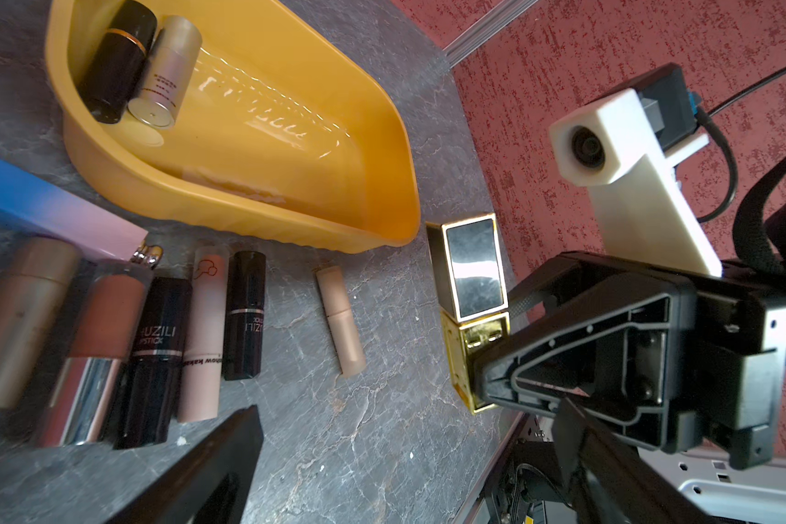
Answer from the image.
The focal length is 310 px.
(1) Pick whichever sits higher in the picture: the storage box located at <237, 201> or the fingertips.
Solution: In the picture, the storage box located at <237, 201> appears higher than the fingertips.
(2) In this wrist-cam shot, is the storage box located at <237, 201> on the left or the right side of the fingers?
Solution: Confirmed: left.
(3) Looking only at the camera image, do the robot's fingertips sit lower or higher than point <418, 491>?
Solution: The robot's fingertips are higher in the camera image.
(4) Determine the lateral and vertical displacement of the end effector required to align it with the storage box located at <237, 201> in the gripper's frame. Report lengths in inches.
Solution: You'd move 3.5 inches left and 1.4 inches up.
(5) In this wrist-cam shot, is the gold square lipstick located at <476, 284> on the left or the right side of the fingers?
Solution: Confirmed: right.
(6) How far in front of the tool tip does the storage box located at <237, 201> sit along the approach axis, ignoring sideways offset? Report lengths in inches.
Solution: About 3.6 inches, forward only.
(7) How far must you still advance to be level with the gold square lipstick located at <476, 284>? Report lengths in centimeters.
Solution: About 3.9 centimeters.
